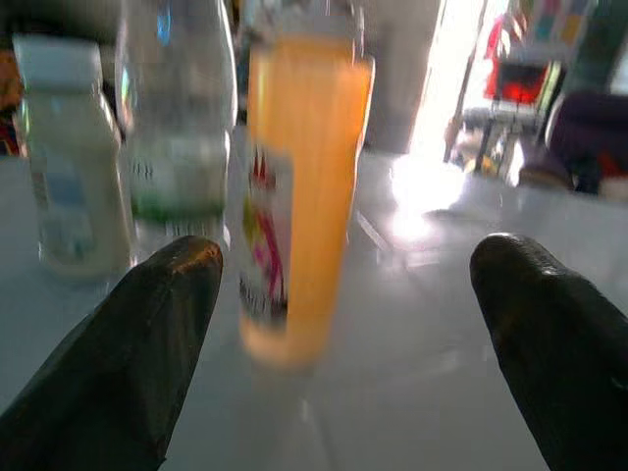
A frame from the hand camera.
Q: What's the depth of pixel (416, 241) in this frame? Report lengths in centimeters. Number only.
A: 38.6
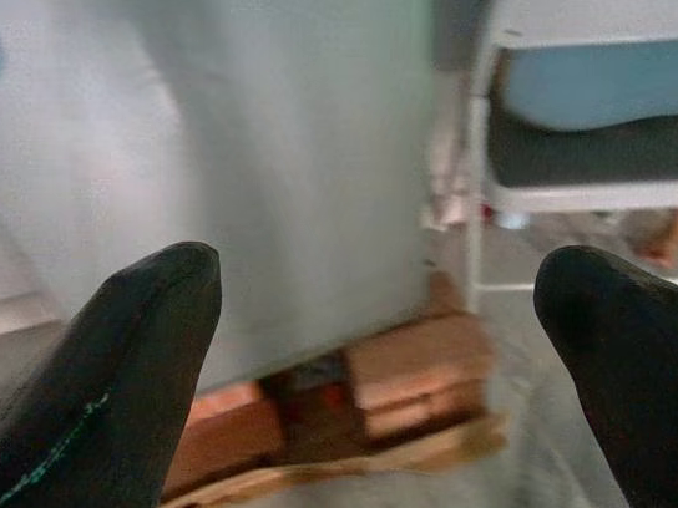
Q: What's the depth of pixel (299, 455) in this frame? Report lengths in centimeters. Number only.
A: 81.3
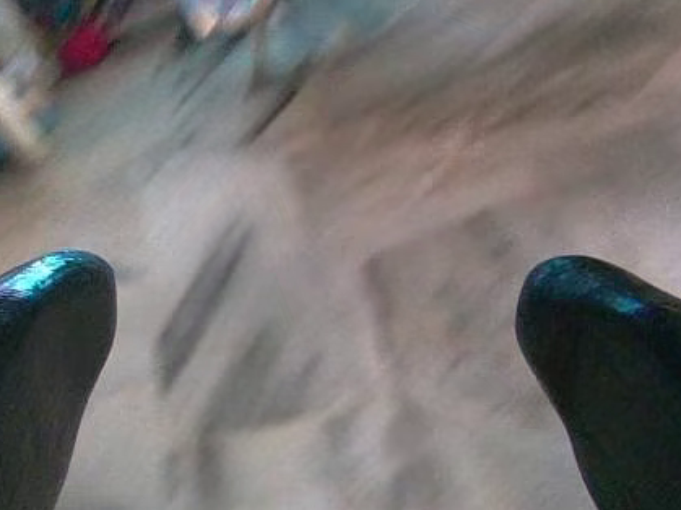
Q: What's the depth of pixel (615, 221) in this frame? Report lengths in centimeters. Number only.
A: 94.8
